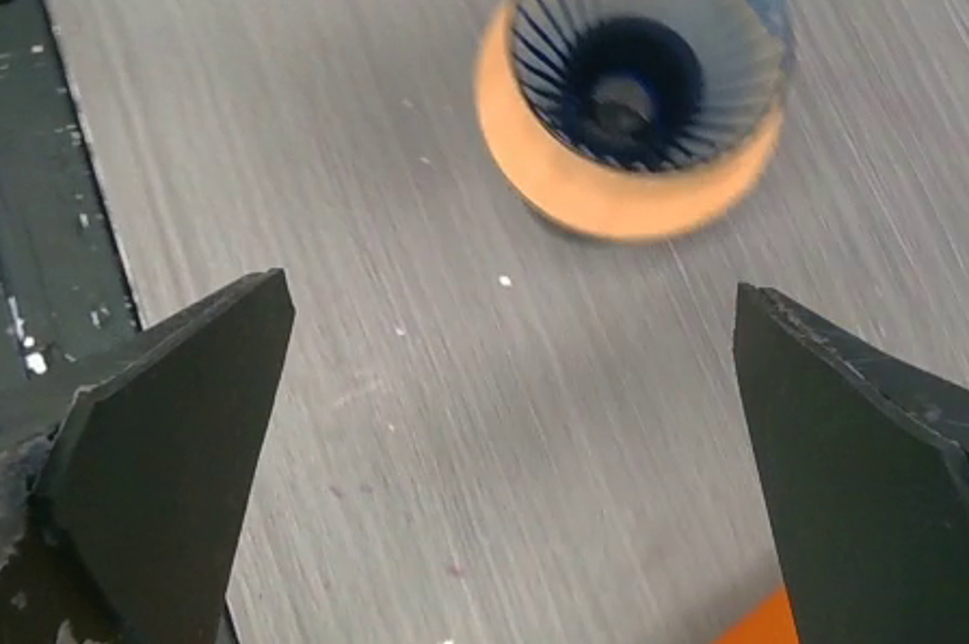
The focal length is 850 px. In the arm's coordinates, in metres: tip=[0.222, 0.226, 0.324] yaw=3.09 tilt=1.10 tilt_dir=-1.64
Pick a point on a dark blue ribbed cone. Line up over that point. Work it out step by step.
Dark blue ribbed cone: at (652, 37)
Where the gripper would land: (498, 364)
Offset right in the image ≈ 0.059 m
Offset up in the image ≈ 0.123 m
Image right, in the arm's axes = (cos(yaw), sin(yaw)) = (cos(3.09), sin(3.09)) = (-0.999, 0.052)
Image up, in the arm's axes = (-sin(yaw), cos(yaw)) = (-0.052, -0.999)
Move = offset right × image right + offset up × image up = 0.059 × (-0.999, 0.052) + 0.123 × (-0.052, -0.999) = (-0.065, -0.120) m
New position = tip + move = (0.222, 0.226) + (-0.065, -0.120) = (0.157, 0.106) m
Distance to move = √((-0.065)² + (-0.120)²) = 0.136 m
Lined up to begin with (within 0.02 m)? 0.136 ≥ 0.02, so no
